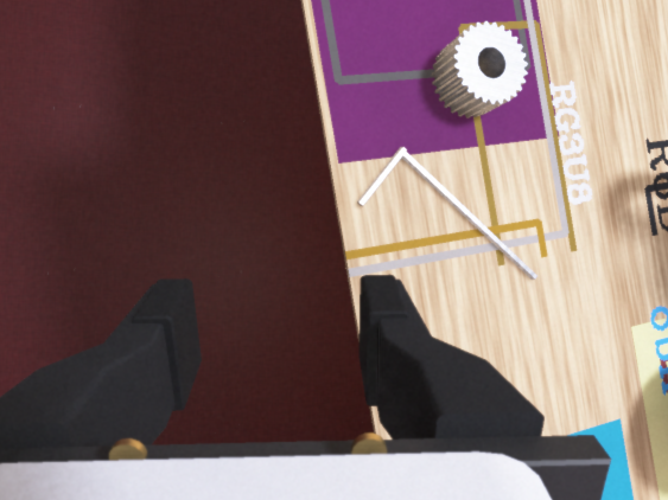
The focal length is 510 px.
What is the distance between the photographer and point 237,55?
2.815 feet

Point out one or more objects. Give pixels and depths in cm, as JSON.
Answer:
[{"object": "hex key", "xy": [449, 198], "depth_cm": 20.6}, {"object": "gear", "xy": [466, 77], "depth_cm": 19.3}]

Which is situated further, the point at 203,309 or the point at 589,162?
the point at 203,309

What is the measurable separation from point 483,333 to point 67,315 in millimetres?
723

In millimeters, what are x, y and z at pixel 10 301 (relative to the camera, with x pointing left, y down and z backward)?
(476, 76, -740)

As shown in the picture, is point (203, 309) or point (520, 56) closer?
point (520, 56)

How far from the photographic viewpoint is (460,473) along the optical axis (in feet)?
0.207

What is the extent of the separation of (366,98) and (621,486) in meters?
0.199

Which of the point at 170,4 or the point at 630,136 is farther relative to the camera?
the point at 170,4

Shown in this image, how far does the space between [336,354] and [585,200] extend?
2.271ft

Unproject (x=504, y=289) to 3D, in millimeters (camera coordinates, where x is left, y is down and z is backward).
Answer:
(-71, 17, -214)

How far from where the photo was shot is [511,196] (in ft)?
0.714

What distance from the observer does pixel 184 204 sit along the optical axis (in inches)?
32.29

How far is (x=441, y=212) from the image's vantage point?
0.681 feet

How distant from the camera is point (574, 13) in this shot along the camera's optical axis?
232mm

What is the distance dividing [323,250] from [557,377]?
67.6 centimetres

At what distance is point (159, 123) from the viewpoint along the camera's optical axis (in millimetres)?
815

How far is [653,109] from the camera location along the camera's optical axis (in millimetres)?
242
